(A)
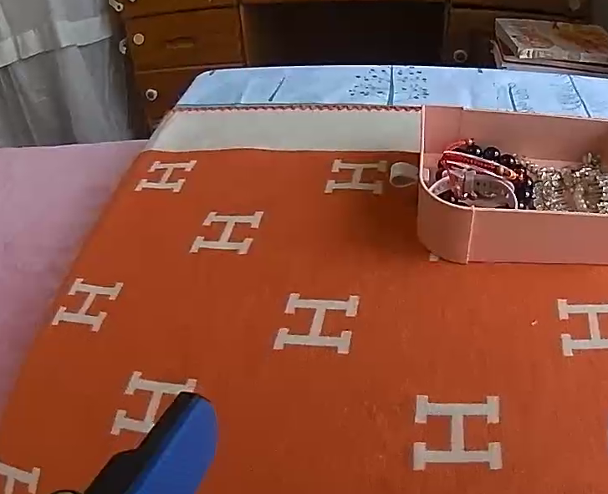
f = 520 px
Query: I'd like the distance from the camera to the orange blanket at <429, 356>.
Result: 32.9 cm
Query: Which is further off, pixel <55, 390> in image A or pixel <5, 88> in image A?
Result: Pixel <5, 88> in image A
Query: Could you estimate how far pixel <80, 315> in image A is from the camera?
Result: 39.5 cm
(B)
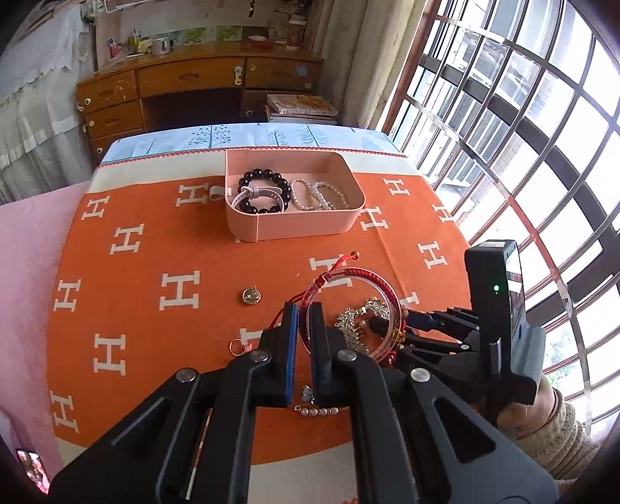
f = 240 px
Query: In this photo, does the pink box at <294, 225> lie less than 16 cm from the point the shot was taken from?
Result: No
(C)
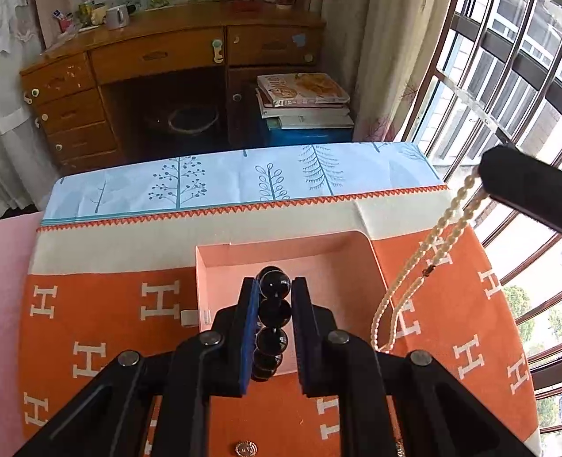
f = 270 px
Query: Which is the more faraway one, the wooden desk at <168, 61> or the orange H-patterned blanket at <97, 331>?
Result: The wooden desk
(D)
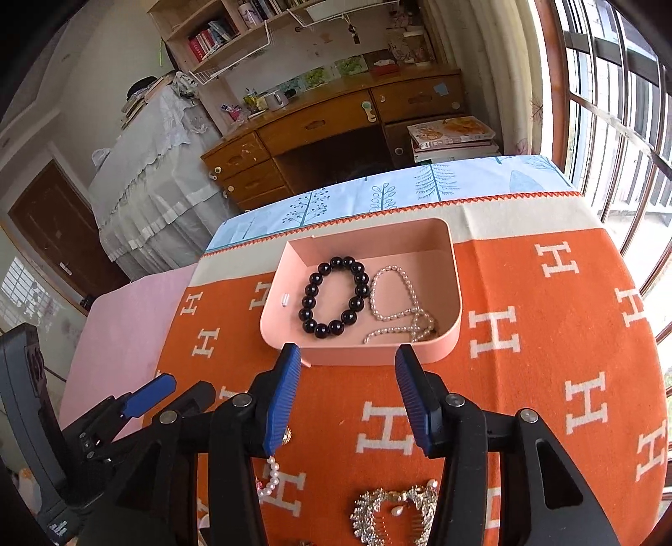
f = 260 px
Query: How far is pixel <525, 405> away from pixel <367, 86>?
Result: 122.9 cm
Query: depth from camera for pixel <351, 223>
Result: 41.0 cm
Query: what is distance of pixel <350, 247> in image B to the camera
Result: 35.0 cm
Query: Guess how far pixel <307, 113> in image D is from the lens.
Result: 101.8 cm
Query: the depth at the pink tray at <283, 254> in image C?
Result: 33.6 cm
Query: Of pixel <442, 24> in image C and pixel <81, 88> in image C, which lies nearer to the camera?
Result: Pixel <442, 24> in image C
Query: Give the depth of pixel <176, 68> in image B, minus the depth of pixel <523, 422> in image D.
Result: 77.2 cm
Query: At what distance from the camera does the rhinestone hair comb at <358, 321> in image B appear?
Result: 27.8 cm
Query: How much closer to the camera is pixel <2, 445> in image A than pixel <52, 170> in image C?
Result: 81.7 cm
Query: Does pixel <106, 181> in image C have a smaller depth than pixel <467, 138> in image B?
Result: Yes
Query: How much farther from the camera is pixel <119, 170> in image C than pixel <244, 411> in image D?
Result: 35.0 cm
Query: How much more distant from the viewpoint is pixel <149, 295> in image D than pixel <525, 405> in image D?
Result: 69.7 cm
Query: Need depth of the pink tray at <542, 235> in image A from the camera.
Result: 35.2 cm
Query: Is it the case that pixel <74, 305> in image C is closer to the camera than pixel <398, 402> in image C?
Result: No
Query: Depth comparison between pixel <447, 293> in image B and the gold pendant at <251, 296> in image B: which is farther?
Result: Pixel <447, 293> in image B
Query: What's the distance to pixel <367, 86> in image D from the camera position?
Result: 89.6 cm
